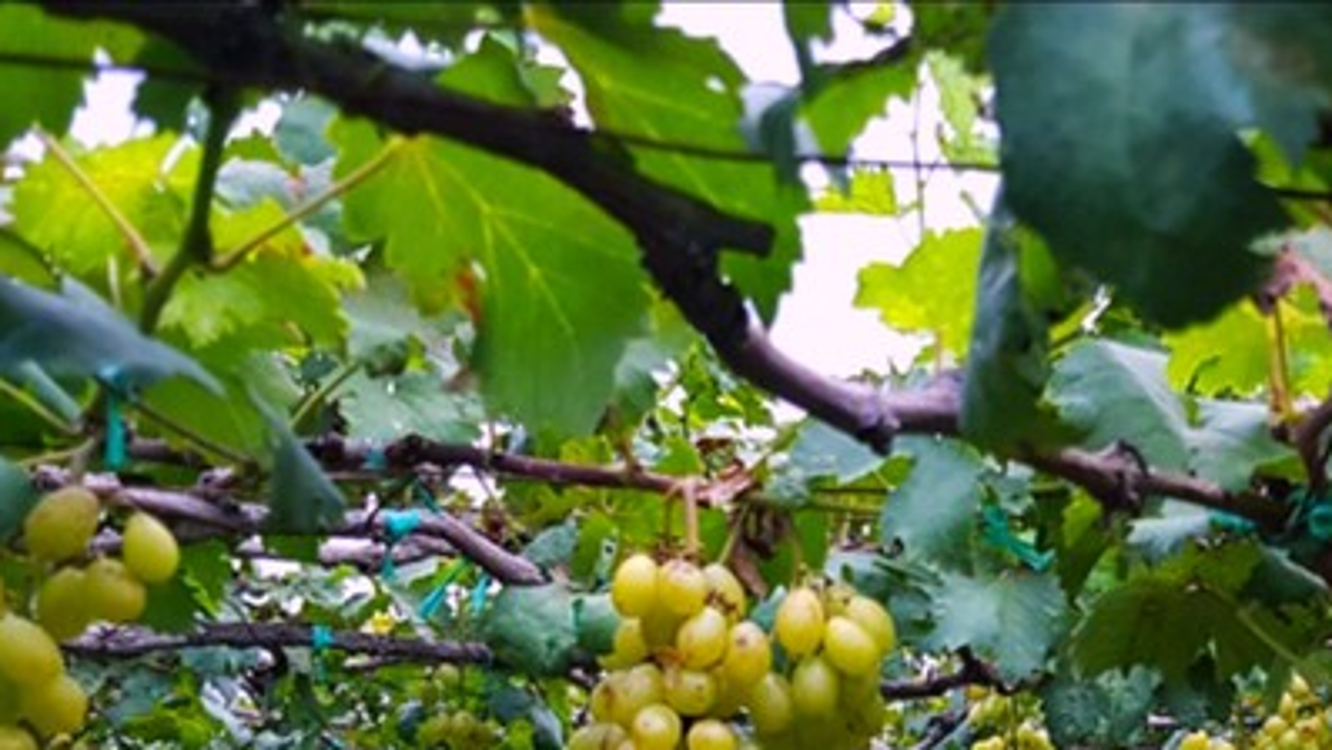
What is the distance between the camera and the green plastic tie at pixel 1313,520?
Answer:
The depth is 124.6 cm.
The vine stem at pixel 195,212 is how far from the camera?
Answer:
It's 96.3 cm away.
